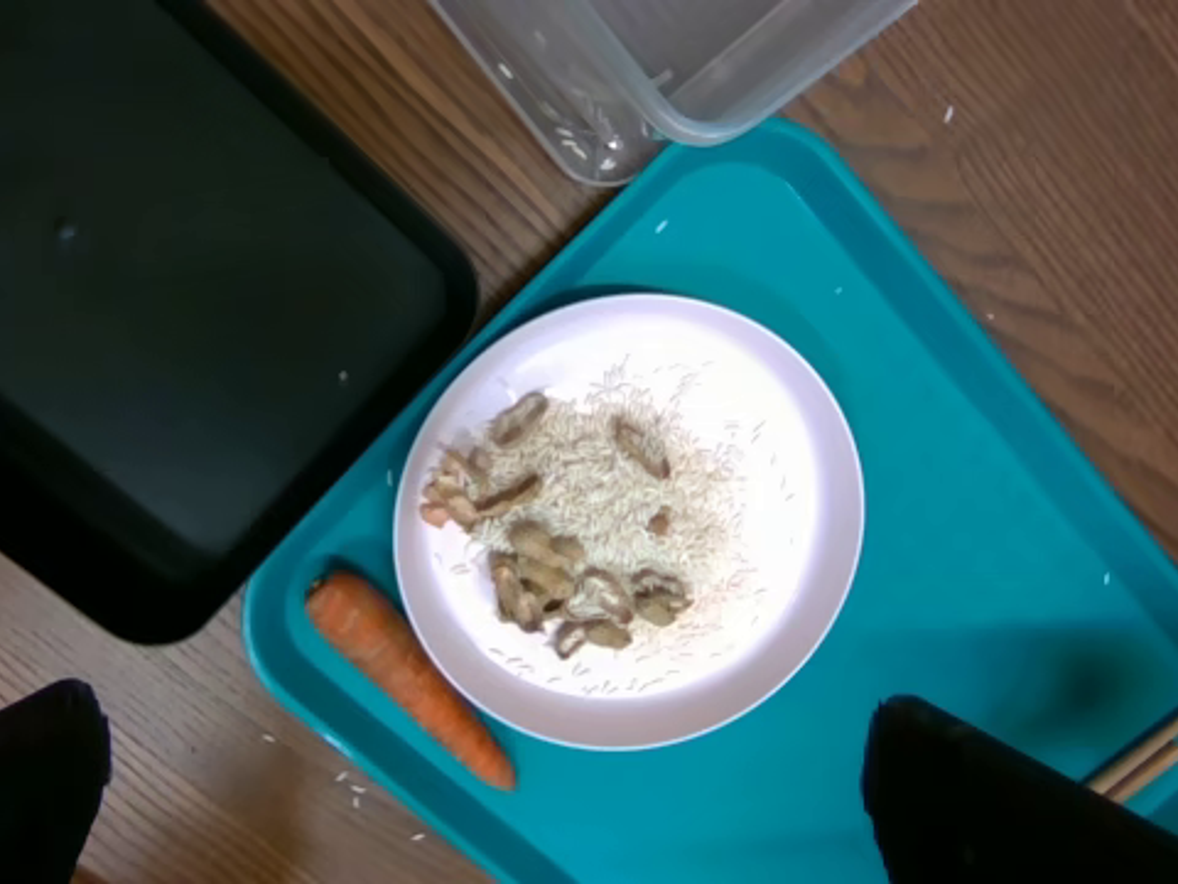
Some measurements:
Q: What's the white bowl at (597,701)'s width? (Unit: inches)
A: ~7.4 inches
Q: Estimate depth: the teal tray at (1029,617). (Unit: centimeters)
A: ~35.5 centimeters
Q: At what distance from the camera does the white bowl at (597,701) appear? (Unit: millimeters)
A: ~340 millimeters
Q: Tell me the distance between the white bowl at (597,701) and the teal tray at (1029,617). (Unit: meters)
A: ~0.200 meters
